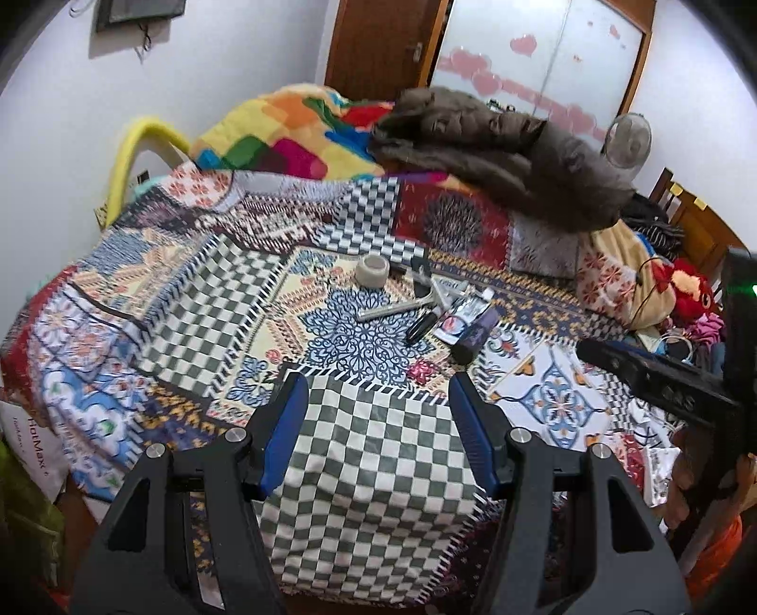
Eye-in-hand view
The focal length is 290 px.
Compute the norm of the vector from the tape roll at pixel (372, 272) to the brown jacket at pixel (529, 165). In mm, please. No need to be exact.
348 mm
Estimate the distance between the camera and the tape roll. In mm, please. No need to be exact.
324 mm
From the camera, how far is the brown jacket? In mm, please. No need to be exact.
411 mm
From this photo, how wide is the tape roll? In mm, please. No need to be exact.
37 mm
